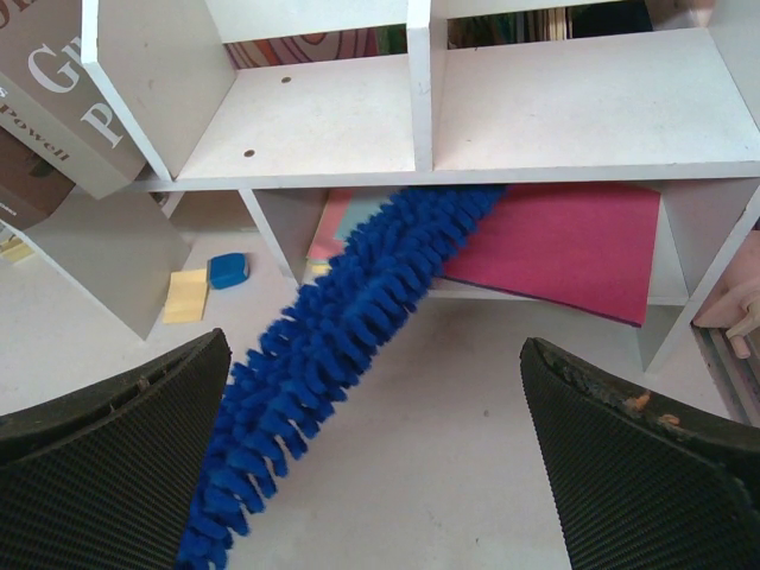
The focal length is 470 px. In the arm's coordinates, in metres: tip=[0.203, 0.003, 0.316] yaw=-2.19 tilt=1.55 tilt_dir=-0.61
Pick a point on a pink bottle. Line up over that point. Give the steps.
Pink bottle: at (732, 303)
Where the gripper would land: (441, 542)
Error right in the image ≈ 0.284 m
Error up in the image ≈ 0.184 m
Image right, in the arm's axes = (cos(yaw), sin(yaw)) = (cos(-2.19), sin(-2.19)) = (-0.580, -0.814)
Image up, in the arm's axes = (-sin(yaw), cos(yaw)) = (0.814, -0.580)
Move = error right × image right + error up × image up = 0.284 × (-0.580, -0.814) + 0.184 × (0.814, -0.580) = (-0.015, -0.338) m
Goal = tip + move = (0.203, 0.003) + (-0.015, -0.338) = (0.188, -0.335) m
Length of the move = √((-0.015)² + (-0.338)²) = 0.338 m
Lined up already (within 0.02 m)? 0.338 ≥ 0.02, so no
